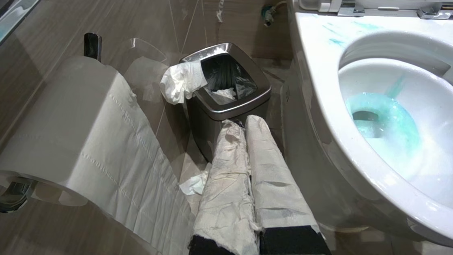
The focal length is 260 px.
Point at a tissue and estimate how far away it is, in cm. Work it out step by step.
Pixel: (183, 81)
Edge pixels: (161, 90), (203, 75)
Apparent span = √((203 − 161)² + (90 − 75)²) = 45 px
Actual span ≈ 10.4 cm
Depth = focal length × actual span ÷ apparent span = 260 × 10.4 ÷ 45 = 60.1 cm
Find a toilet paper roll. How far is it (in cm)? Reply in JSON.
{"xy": [83, 148], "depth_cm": 17.8}
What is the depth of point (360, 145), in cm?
39.4
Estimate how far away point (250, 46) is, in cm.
110.0
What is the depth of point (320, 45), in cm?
52.0
